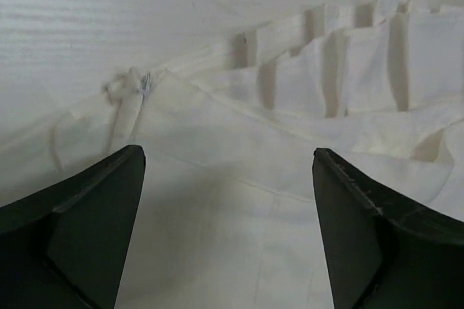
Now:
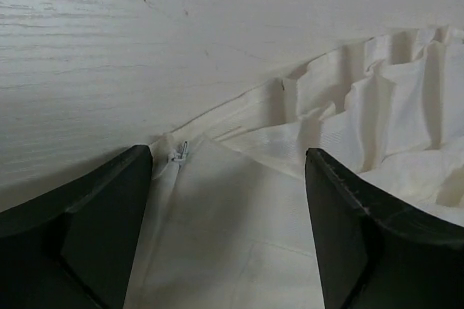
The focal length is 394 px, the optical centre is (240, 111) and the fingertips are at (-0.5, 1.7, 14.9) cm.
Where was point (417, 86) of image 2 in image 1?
[380, 51]
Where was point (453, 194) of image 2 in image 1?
[426, 156]
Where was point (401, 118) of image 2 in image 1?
[364, 78]
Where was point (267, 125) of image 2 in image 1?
[228, 69]
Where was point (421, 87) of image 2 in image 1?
[385, 54]
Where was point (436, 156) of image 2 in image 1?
[406, 120]
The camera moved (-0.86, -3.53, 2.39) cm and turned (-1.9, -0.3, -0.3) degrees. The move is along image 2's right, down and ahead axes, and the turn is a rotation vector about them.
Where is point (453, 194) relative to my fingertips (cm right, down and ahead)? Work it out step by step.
Match in image 1: (426, 156)
Lens distortion: small
Without the rotation = (426, 156) rotated by (1.9, 0.3, 0.3) degrees = (428, 144)
Shift in y = 144 - 194 = -50 px
Pixels from centre = 144 - 111 = 33 px
Depth = (focal length * move down - pixels from centre * move ahead) / shift = (394 * (-3.53) - 33 * 2.39) / (-50) = (-1390.82 - 78.87) / (-50) = -1469.69 / (-50) = 29.4 cm
Right of the camera: about 16.1 cm
Down from the camera: about 6.2 cm
From the fingertips = (right, down, depth) - fingertips = (16.1, 6.2, 29.4) - (-0.5, 1.7, 14.9) = (16.6, 4.5, 14.5) cm
Would the fingertips close on that exact spot? no
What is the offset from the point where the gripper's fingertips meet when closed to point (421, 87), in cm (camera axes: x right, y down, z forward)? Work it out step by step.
Match in image 1: (385, 54)
Lens distortion: small
Without the rotation = (385, 54) rotated by (1.9, 0.3, 0.3) degrees = (388, 41)
Shift in y = 41 - 87 = -46 px
Pixels from centre = 41 - 111 = -70 px
Depth = (focal length * move down - pixels from centre * move ahead) / shift = (394 * (-3.53) - (-70) * 2.39) / (-46) = (-1390.82 - (-167.3)) / (-46) = -1223.52 / (-46) = 26.6 cm
Right of the camera = (x - centre x) * depth / focal length = (421 - 240) * 26.6 / 394 = 12.2 cm
Down from the camera = (y - centre y) * depth / focal length = (87 - 111) * 26.6 / 394 = -1.6 cm
From the fingertips = (right, down, depth) - fingertips = (12.2, -1.6, 26.6) - (-0.5, 1.7, 14.9) = (12.7, -3.3, 11.7) cm
Would the fingertips close on that exact spot? no
